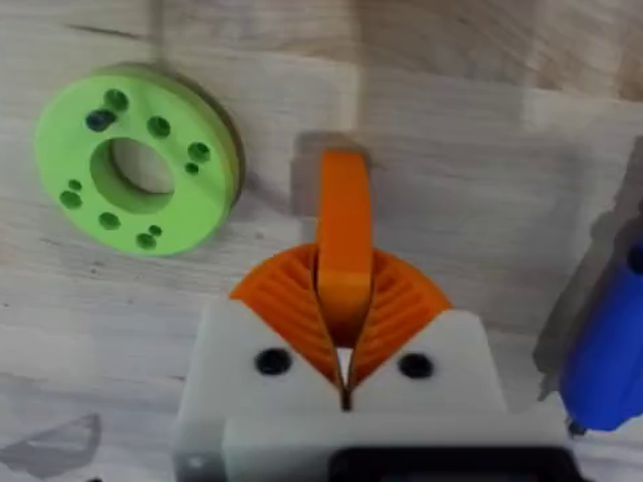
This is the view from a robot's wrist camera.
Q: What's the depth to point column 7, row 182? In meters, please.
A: Maybe 0.251 m.
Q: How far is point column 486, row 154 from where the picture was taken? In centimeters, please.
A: About 22.4 cm.
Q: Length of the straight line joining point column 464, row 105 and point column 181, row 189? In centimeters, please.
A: It comes to 13.1 cm.
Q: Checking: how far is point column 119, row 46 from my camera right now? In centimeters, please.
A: Roughly 21.0 cm from the viewpoint.
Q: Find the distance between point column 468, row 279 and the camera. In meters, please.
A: It's 0.262 m away.
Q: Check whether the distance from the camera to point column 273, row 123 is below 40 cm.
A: yes
